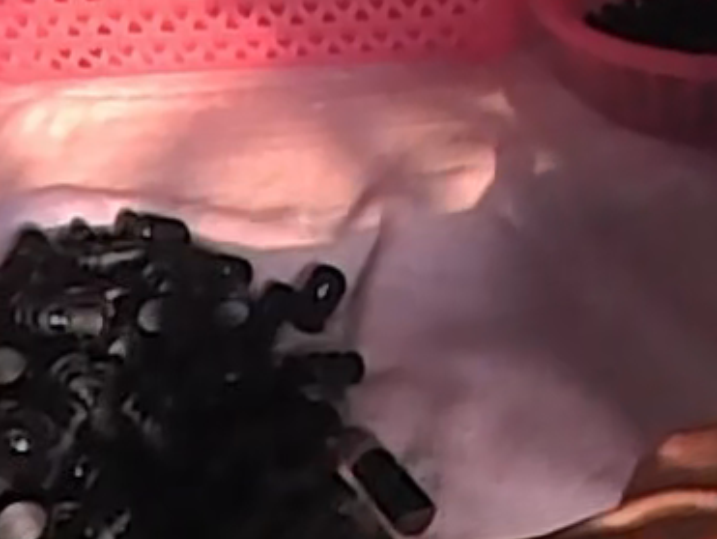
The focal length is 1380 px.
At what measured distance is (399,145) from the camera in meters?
0.57

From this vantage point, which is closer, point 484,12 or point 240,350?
point 240,350

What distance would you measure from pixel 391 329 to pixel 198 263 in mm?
78

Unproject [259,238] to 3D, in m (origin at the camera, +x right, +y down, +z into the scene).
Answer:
(-0.037, -0.012, 0.517)

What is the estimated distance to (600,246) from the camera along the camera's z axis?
1.666 ft

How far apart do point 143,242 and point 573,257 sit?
15.8 cm

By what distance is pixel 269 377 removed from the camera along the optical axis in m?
0.44

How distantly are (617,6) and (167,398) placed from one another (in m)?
0.32

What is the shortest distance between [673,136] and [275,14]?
7.23 inches

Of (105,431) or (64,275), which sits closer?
(105,431)

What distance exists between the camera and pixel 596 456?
0.41m

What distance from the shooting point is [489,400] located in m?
0.44

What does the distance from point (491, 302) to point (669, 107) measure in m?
0.12

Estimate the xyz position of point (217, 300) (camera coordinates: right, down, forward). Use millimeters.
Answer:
(-48, 10, 468)

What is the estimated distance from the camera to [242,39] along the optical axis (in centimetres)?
61.8

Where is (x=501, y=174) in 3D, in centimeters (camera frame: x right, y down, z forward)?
(5.6, -3.7, 53.2)

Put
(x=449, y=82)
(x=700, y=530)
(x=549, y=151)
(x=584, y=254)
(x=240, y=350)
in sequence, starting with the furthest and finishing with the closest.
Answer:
(x=449, y=82)
(x=549, y=151)
(x=584, y=254)
(x=240, y=350)
(x=700, y=530)

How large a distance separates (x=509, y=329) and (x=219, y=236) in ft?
0.39

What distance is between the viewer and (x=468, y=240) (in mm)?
501

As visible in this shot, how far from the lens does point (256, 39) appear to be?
2.028 feet

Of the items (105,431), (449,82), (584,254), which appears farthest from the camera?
(449,82)

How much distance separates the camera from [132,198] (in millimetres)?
549

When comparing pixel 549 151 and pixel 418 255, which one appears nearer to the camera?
pixel 418 255
